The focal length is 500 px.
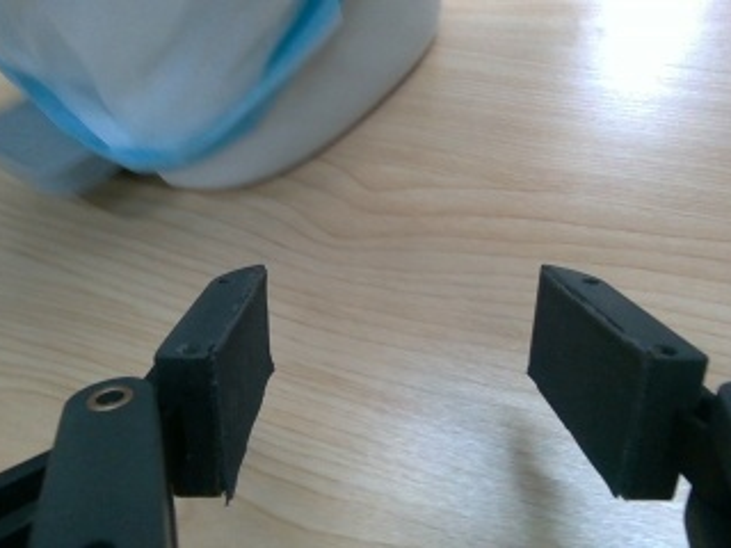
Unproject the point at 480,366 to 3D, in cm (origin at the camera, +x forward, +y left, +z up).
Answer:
(13.6, -3.1, -2.5)

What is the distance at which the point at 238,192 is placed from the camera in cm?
19.2

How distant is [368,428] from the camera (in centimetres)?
12.9

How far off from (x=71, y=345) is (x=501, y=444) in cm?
13.3

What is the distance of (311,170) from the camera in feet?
0.639

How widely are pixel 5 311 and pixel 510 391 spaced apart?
0.168m

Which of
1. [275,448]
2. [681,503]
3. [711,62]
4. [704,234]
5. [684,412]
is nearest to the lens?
[684,412]

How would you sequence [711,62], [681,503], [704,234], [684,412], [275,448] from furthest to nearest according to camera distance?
[711,62] → [704,234] → [275,448] → [681,503] → [684,412]

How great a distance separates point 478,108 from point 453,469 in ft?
0.479

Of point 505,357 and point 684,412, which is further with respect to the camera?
point 505,357

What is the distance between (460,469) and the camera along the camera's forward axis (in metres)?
0.120

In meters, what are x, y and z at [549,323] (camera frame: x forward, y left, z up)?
(0.096, -0.035, -0.009)

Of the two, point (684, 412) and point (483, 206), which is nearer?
point (684, 412)

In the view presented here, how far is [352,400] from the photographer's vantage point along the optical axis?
13.4cm

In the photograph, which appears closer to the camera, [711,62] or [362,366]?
[362,366]

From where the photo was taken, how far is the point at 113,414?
0.063 meters

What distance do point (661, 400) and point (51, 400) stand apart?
15.6 cm

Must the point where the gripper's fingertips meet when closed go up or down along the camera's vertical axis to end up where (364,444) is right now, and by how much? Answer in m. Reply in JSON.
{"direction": "down", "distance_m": 0.037}

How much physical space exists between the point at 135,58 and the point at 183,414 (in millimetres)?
115

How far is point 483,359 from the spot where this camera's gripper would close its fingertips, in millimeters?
39

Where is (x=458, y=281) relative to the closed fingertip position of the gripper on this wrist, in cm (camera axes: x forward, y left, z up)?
(4.2, -2.1, 0.4)

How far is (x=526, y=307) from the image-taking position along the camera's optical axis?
0.146m

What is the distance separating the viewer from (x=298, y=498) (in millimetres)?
120

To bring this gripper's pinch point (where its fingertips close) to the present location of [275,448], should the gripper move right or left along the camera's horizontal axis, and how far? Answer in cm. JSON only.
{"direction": "left", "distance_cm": 3.1}

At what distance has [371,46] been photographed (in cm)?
19.2

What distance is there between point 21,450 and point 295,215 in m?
0.109

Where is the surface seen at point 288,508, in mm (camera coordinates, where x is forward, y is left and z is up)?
(119, 18, -57)
